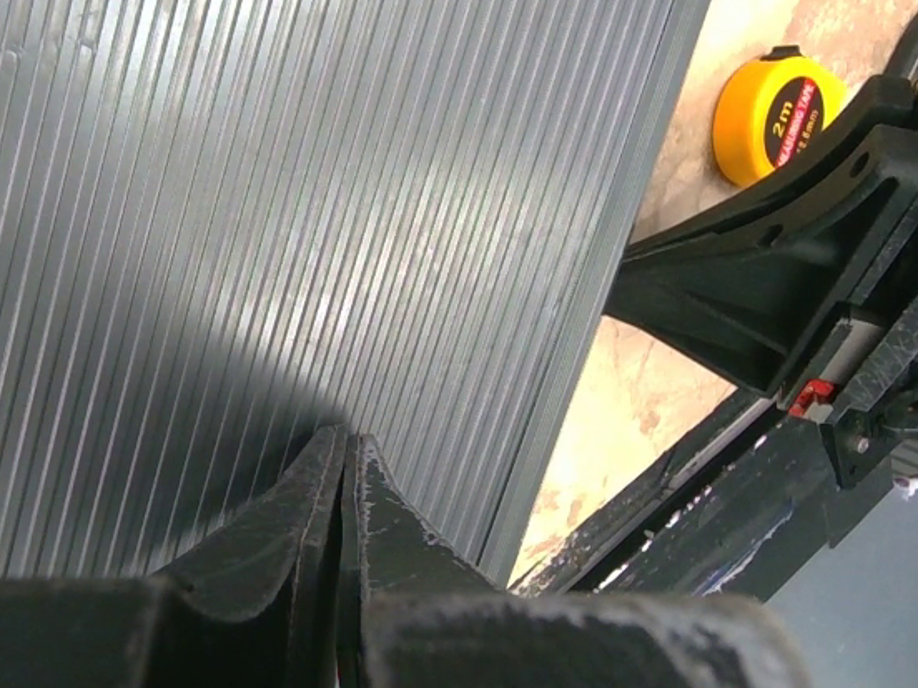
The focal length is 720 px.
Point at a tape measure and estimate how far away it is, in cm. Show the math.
Position in the image: (782, 97)
Endpoints: (719, 167), (814, 61)
Apparent size = √((814 - 719)² + (167 - 61)²) = 142 px
Physical size ≈ 5.8 cm
Distance = focal length × physical size / apparent size = 720 × 5.8 / 142 = 29.4 cm
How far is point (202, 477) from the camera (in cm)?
13.8
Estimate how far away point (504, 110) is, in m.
0.147
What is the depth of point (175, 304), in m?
0.127
